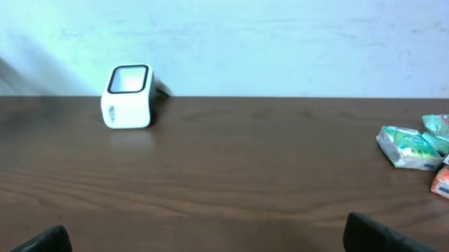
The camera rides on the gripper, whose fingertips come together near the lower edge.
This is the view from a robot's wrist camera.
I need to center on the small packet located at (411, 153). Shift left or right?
right

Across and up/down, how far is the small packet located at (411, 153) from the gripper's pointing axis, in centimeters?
right 28.3; down 8.6

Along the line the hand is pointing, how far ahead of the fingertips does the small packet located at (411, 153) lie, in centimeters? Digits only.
25.3

